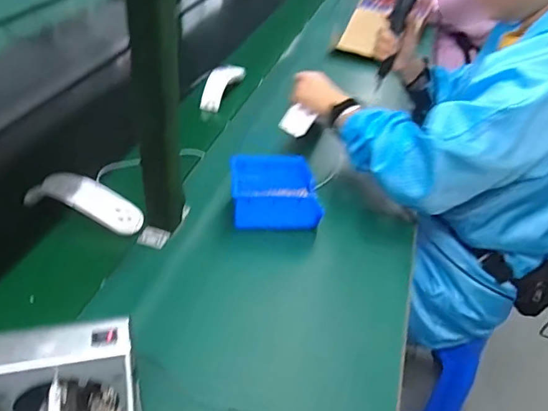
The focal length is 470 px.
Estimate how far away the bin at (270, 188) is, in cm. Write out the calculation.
Edges: (231, 195), (317, 195)
Actual size ~ 13.5 cm
Apparent size = 317 - 231 = 86 px
Depth = focal length * actual size / apparent size = 470 * 13.5 / 86 = 73.8 cm
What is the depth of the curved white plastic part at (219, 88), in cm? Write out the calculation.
Edges: (236, 65), (201, 110)
Actual size ~ 12.8 cm
Apparent size = sqrt((236 - 201)**2 + (110 - 65)**2) = 57 px
Depth = focal length * actual size / apparent size = 470 * 12.8 / 57 = 105.5 cm
